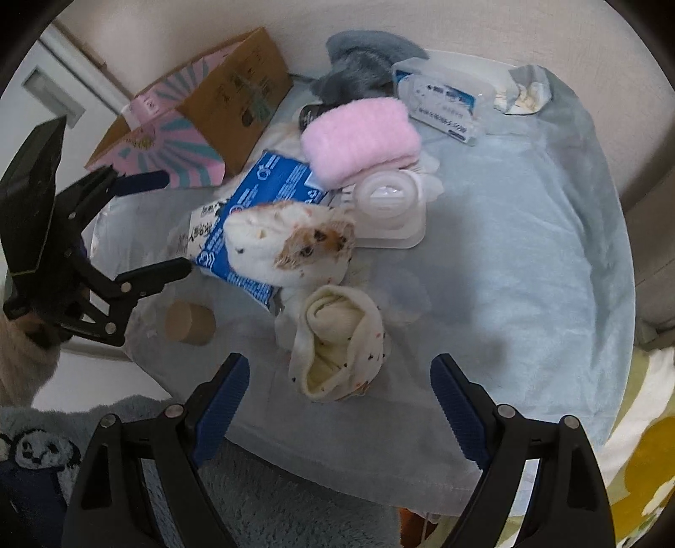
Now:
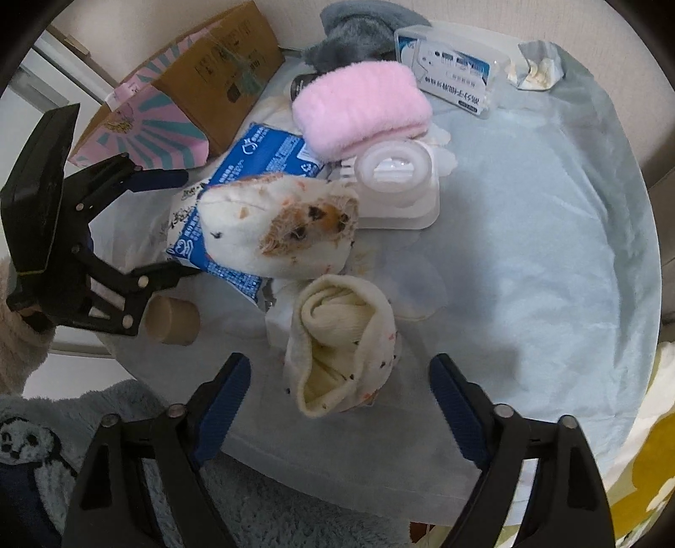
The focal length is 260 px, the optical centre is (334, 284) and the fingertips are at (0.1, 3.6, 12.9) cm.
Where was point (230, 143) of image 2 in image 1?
[243, 166]
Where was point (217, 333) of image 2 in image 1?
[231, 335]
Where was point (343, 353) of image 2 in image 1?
[338, 347]
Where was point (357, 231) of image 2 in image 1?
[354, 249]
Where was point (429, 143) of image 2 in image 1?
[419, 172]
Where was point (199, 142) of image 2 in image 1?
[216, 163]
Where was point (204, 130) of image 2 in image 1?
[220, 152]
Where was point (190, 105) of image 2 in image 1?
[207, 129]
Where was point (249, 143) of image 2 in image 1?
[262, 169]
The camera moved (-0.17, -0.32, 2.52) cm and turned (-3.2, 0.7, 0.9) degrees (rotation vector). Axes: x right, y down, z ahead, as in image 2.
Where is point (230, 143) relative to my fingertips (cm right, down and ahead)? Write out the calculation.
Match in image 1: (243, 166)
Lens distortion: too large to triangulate
Depth by eye ≈ 19.1 cm
Right of the camera ≈ -9.2 cm
Down from the camera ≈ -12.3 cm
From the fingertips = (right, down, depth) − fingertips = (-9.2, -12.3, 19.1) − (0.1, 3.6, 12.9) = (-9.3, -15.9, 6.2) cm
Between the fingers? no
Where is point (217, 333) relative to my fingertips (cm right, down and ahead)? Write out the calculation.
Match in image 1: (231, 335)
Lens distortion: too large to triangulate
Depth by eye ≈ 15.7 cm
Right of the camera ≈ -7.7 cm
Down from the camera ≈ 3.3 cm
From the fingertips = (right, down, depth) − fingertips = (-7.7, 3.3, 15.7) − (0.1, 3.6, 12.9) = (-7.8, -0.3, 2.8) cm
Between the fingers? no
